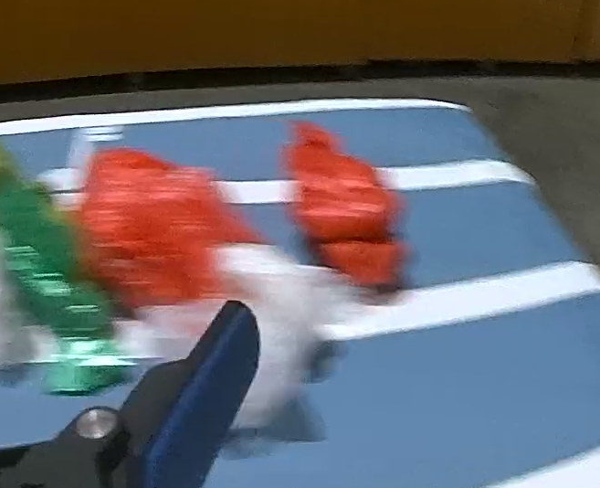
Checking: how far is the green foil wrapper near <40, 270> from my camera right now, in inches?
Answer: Approximately 11.2 in.
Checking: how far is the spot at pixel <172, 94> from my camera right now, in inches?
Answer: Approximately 65.6 in.
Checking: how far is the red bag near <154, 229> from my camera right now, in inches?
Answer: Approximately 11.2 in.
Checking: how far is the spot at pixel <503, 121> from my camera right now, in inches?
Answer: Approximately 61.2 in.
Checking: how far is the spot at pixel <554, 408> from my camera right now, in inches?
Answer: Approximately 9.8 in.
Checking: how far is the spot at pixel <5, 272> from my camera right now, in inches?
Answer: Approximately 11.0 in.
